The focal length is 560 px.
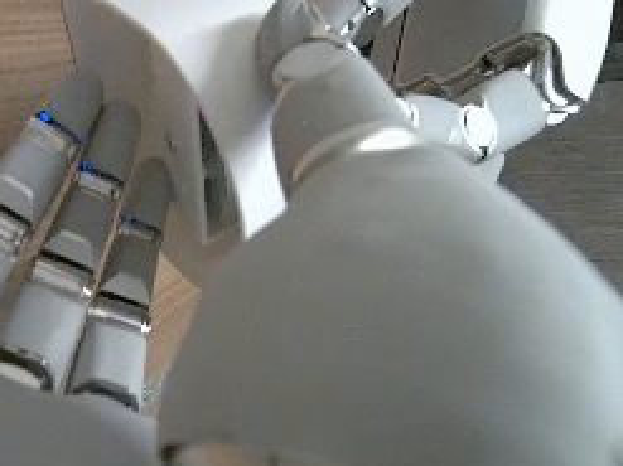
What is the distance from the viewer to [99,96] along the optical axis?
0.147m

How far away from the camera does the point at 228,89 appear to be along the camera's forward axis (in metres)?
0.130

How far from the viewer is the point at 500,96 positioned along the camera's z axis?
0.205m

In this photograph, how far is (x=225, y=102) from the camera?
0.130 m

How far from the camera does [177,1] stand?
133mm

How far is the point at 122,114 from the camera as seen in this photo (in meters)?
0.143

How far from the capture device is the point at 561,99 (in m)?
0.216

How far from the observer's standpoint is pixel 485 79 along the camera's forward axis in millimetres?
215
